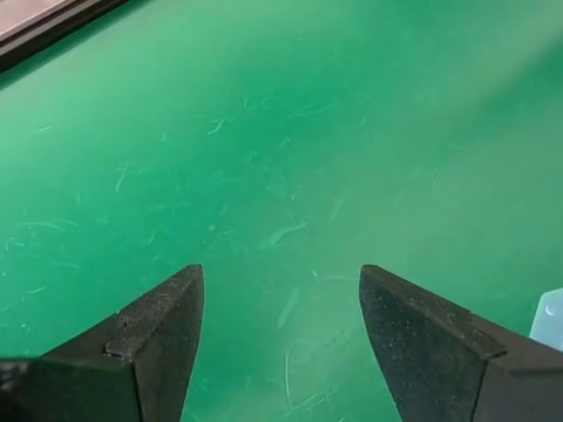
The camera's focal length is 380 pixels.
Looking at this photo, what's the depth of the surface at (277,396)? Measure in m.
0.275 m
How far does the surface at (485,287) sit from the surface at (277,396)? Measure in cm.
19.2 cm
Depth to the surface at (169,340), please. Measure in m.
0.073 m
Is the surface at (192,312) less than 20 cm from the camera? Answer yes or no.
yes
